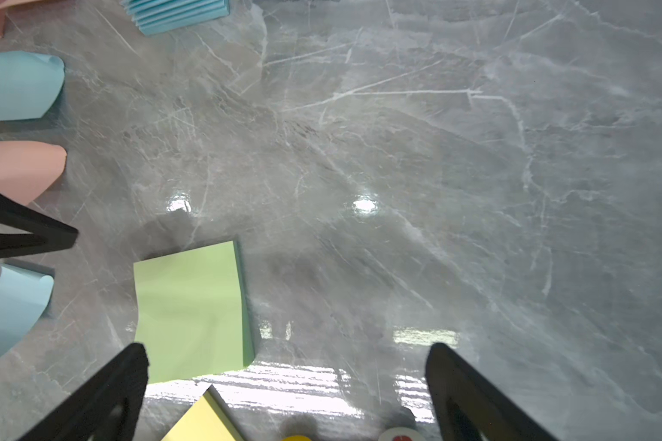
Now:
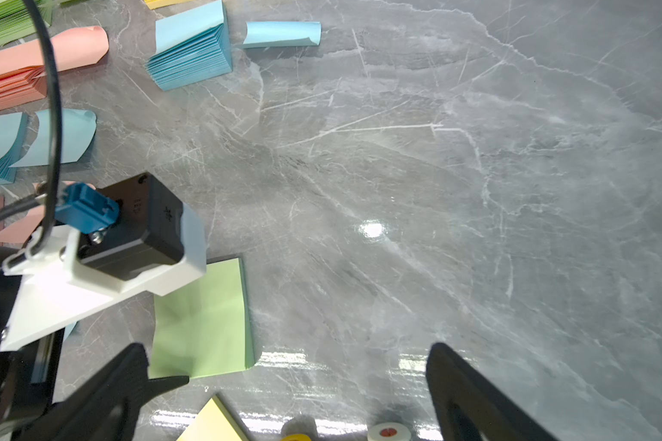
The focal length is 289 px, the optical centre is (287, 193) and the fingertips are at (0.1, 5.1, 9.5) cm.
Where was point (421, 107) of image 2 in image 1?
[457, 69]
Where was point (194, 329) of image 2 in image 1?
[183, 320]
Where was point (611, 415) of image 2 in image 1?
[649, 429]
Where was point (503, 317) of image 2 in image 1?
[537, 317]
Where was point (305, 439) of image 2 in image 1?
out of view
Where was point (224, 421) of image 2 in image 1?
[216, 418]
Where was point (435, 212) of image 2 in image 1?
[466, 195]
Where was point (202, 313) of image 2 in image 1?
[193, 302]
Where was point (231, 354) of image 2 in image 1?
[226, 350]
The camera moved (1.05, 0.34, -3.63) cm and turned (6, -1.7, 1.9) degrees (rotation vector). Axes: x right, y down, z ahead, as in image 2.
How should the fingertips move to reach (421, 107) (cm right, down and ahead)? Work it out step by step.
Match in image 1: (457, 69)
Lens distortion: small
Corrected for the turn = (457, 69) rotated by (-6, 1.7, -1.9) degrees = (458, 96)
Disparity in x = 458 − 421 = 37 px
Pixels from centre = 458 − 287 = 171 px
Depth = (focal length × move right − pixels from centre × move ahead) / disparity = (289 × 1.05 − 171 × (-3.63)) / 37 = (303.45 − (-620.73)) / 37 = 924.18 / 37 = 25.0 cm
Right of the camera ≈ 11.7 cm
Down from the camera ≈ -7.0 cm
From the fingertips = (right, down, depth) − fingertips = (11.7, -7.0, 25.0) − (0.1, 5.1, 9.5) = (11.6, -12.1, 15.5) cm
Would closing now pinch that exact spot? no
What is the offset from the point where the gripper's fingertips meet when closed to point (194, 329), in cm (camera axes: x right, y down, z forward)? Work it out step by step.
Match in image 1: (183, 320)
Lens distortion: small
Corrected for the turn = (183, 320) rotated by (-6, 1.7, -1.9) degrees = (192, 360)
Disparity in y = 360 − 329 = 31 px
Pixels from centre = 360 − 193 = 167 px
Depth = (focal length × move down − pixels from centre × move ahead) / disparity = (289 × 0.34 − 167 × (-3.63)) / 31 = (98.26 − (-606.21)) / 31 = 704.47 / 31 = 22.7 cm
Right of the camera ≈ -7.3 cm
Down from the camera ≈ 9.9 cm
From the fingertips = (right, down, depth) − fingertips = (-7.3, 9.9, 22.7) − (0.1, 5.1, 9.5) = (-7.4, 4.8, 13.2) cm
Would closing now pinch that exact spot? no
